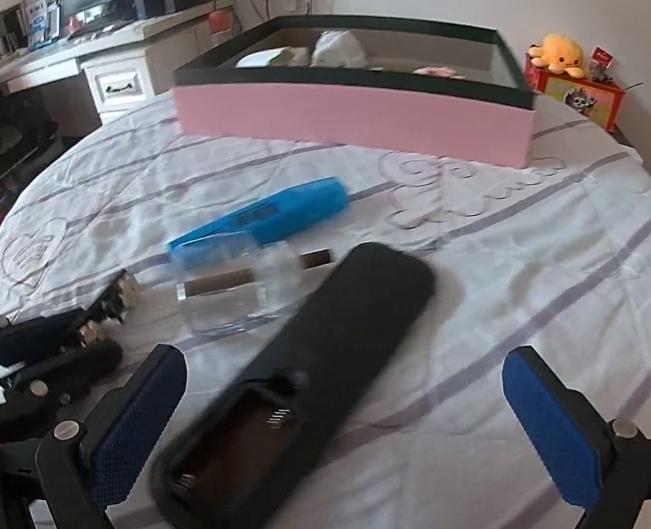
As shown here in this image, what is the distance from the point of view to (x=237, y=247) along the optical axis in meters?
0.169

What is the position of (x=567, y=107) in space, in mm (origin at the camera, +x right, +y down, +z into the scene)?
(253, -162, 315)

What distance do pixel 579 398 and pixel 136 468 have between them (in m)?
0.109

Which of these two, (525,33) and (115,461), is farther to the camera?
(525,33)

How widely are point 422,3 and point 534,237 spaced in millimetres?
1234

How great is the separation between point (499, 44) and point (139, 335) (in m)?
0.424

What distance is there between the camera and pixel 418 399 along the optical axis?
0.433 feet

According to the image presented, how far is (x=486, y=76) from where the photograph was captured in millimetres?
375

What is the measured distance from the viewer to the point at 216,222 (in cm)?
19.6

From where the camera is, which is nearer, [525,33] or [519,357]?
[519,357]

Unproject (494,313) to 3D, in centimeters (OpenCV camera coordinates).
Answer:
(7.4, 2.2, 15.5)

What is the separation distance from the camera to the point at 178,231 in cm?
20.6

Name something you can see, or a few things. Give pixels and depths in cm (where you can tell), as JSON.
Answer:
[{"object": "pink box", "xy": [355, 116], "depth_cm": 25.2}, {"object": "yellow plush toy", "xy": [559, 51], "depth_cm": 85.6}, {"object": "clear glass bottle", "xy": [239, 294]}, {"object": "long black remote-like case", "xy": [312, 374], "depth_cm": 13.3}]

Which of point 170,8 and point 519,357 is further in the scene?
point 170,8

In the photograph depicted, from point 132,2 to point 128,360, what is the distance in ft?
5.416

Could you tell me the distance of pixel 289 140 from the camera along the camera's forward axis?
0.279 meters

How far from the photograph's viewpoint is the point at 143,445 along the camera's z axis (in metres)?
0.080

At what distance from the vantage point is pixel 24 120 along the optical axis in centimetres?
130.9
